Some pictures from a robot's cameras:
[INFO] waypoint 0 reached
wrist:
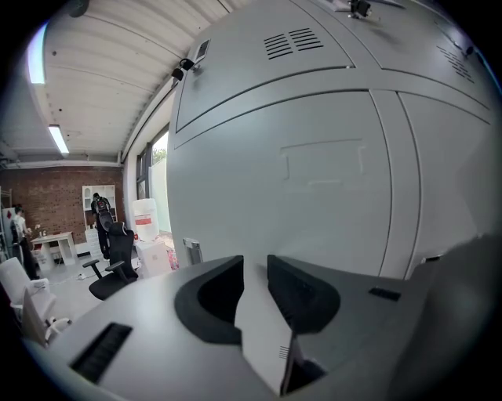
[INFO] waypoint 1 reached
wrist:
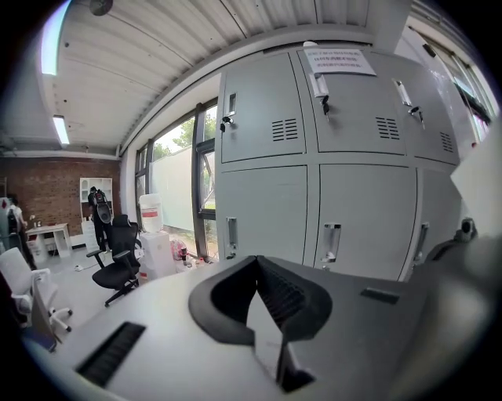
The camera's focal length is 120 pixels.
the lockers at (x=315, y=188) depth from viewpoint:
273 millimeters
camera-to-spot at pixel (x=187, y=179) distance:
1537 millimeters
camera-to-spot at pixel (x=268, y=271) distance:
84 millimeters
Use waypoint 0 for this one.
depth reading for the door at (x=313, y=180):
86 millimeters
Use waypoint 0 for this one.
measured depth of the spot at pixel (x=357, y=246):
72 millimeters
